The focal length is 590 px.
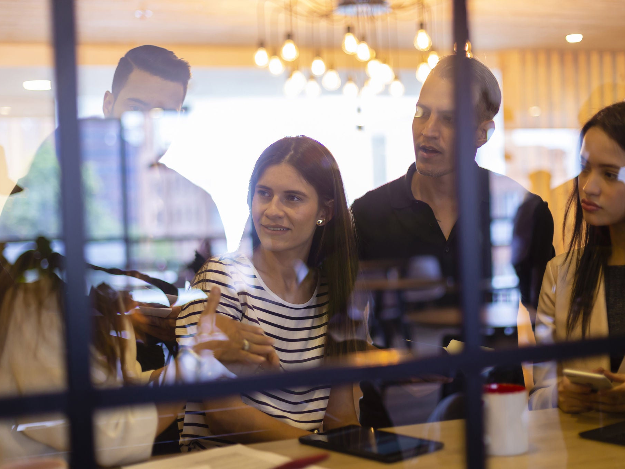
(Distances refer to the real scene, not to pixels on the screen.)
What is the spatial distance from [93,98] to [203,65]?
2697 millimetres

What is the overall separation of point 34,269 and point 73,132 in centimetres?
50

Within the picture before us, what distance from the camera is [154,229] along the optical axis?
9.50 ft

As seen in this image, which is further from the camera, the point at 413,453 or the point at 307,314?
the point at 307,314

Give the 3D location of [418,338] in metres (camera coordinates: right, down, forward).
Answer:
(0.44, 0.43, 2.43)

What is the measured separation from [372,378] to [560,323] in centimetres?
75

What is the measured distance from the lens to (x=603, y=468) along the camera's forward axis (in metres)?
0.77

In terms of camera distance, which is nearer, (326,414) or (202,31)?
(326,414)

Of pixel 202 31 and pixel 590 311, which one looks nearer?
pixel 590 311

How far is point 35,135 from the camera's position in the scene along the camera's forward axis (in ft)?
10.1

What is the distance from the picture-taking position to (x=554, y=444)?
85 centimetres

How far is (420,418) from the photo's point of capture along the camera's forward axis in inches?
39.6

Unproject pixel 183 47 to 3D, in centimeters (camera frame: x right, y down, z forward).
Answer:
(-95, -139, 438)

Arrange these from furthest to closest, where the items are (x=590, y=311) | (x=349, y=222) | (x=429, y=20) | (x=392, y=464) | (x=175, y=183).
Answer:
(x=429, y=20)
(x=175, y=183)
(x=349, y=222)
(x=590, y=311)
(x=392, y=464)

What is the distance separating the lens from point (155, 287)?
139 centimetres

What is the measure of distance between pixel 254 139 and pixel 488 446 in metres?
3.79

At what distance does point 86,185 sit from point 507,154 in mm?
5088

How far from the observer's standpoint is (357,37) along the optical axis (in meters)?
4.43

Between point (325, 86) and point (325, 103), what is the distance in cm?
14

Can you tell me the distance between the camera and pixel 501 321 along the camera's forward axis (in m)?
1.57

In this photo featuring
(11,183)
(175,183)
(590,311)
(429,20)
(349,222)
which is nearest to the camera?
(590,311)

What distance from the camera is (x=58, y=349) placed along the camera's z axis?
0.79 metres

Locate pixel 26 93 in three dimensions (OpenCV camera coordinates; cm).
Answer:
(-192, -95, 399)
